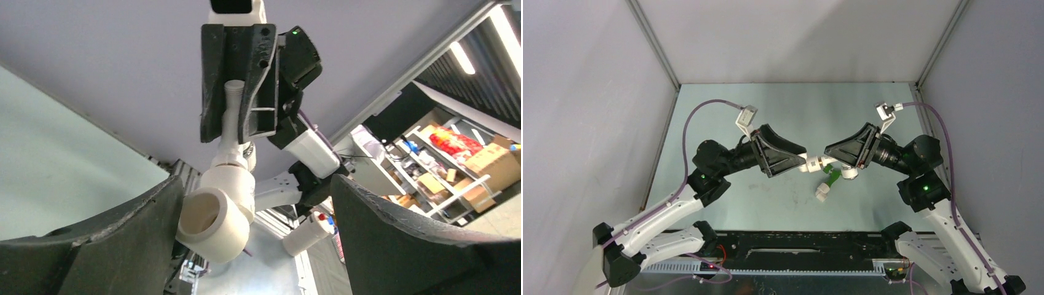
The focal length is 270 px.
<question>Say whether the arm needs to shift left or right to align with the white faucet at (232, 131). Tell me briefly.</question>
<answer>I'm going with left.</answer>
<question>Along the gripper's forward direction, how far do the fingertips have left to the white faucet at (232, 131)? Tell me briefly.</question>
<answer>About 56 millimetres along the axis.</answer>
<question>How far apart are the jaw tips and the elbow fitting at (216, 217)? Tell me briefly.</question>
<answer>It measures 31 millimetres.</answer>
